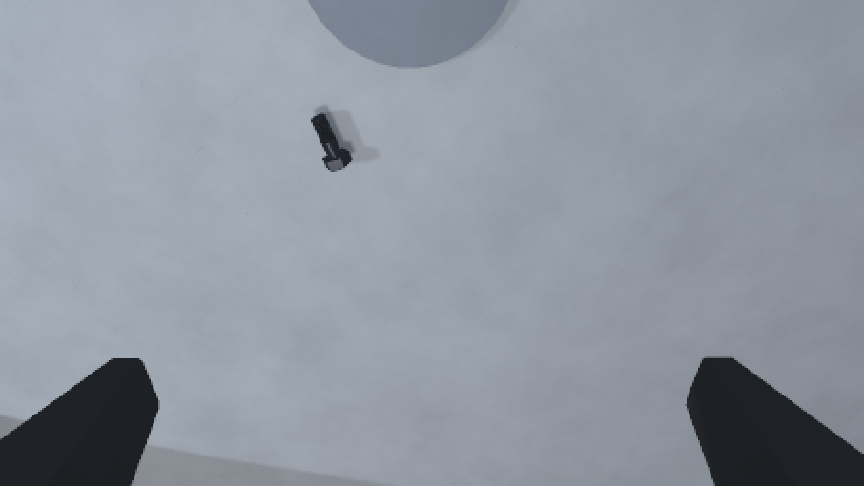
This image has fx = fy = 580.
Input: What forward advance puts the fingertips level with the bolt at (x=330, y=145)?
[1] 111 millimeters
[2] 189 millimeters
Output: [2] 189 millimeters
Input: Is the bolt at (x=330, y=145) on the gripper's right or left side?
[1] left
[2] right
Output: [1] left
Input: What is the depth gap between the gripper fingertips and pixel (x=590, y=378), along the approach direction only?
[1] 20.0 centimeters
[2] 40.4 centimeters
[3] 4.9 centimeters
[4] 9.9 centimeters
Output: [1] 20.0 centimeters
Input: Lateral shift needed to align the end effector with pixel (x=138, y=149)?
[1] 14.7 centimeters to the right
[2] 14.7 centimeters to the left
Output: [2] 14.7 centimeters to the left
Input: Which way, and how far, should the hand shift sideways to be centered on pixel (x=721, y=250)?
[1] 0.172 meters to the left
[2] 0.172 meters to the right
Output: [2] 0.172 meters to the right
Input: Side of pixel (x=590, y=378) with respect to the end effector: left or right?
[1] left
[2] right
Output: [2] right
